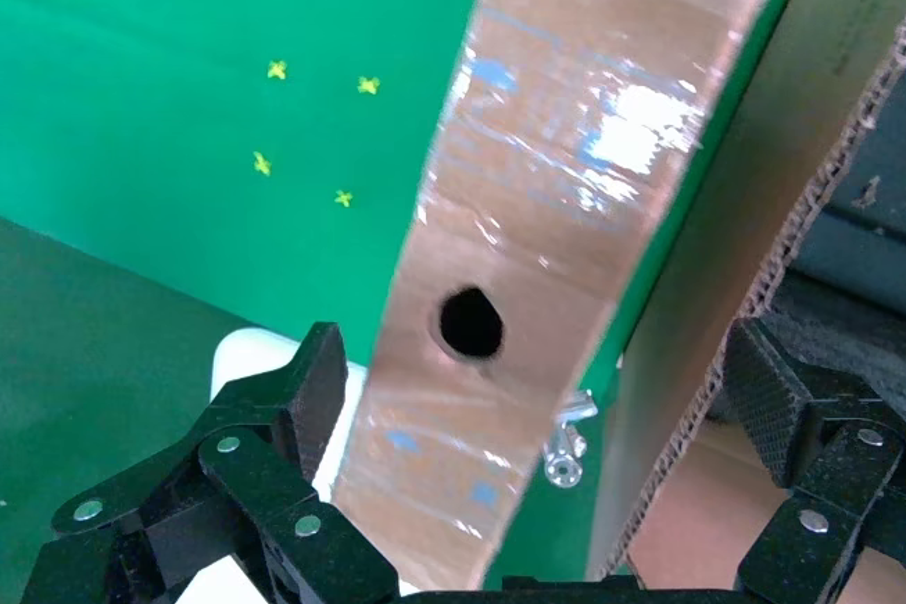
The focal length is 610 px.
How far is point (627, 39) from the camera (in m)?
0.12
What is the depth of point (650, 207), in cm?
12.7
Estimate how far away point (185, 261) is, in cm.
45.1
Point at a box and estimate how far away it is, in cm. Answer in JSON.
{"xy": [605, 40], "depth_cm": 11.7}
